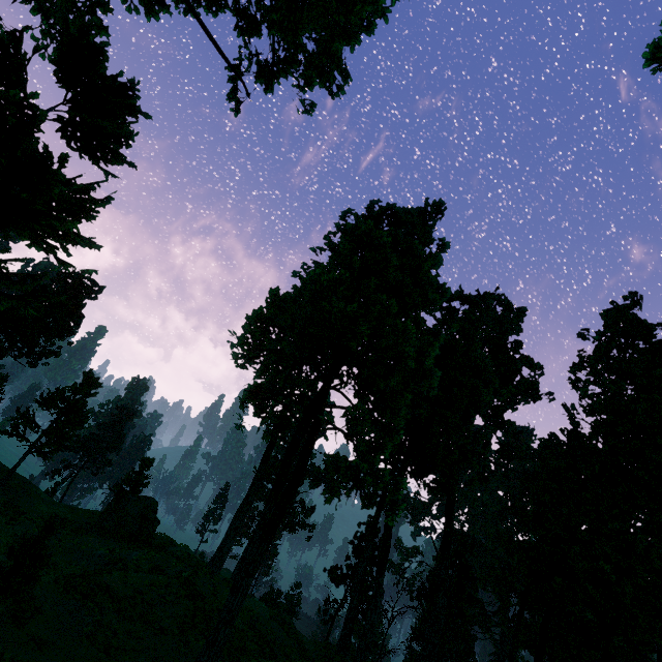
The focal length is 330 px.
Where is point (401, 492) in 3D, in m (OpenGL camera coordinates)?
(2.43, -5.56, -11.37)

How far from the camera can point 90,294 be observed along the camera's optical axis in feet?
148

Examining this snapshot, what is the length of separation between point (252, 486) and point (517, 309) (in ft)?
127

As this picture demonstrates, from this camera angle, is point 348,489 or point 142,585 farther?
point 142,585

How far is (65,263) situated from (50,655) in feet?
46.7

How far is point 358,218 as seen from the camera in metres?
16.8

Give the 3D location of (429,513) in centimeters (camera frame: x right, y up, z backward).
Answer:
(2125, -3926, -7119)

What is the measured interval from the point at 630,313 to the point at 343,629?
139 ft

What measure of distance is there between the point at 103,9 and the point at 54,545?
34017 mm

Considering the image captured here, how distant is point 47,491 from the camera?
41.8m

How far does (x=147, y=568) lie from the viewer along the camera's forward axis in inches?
859

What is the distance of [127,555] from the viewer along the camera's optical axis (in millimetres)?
23766

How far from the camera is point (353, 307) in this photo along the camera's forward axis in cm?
1186

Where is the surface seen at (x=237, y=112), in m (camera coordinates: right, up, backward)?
(-7.84, 18.32, -27.72)

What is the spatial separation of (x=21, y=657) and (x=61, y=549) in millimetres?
15770

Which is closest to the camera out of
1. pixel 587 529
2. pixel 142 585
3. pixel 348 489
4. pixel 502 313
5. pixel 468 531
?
pixel 348 489

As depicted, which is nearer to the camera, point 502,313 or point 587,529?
point 587,529

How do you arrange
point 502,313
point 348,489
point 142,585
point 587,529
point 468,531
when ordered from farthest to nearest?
point 468,531
point 502,313
point 587,529
point 142,585
point 348,489

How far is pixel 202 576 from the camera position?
2189cm

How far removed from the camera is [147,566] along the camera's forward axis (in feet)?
72.2

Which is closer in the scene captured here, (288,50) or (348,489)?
(348,489)

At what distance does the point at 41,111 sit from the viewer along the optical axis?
7.39 metres

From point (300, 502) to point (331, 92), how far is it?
211ft
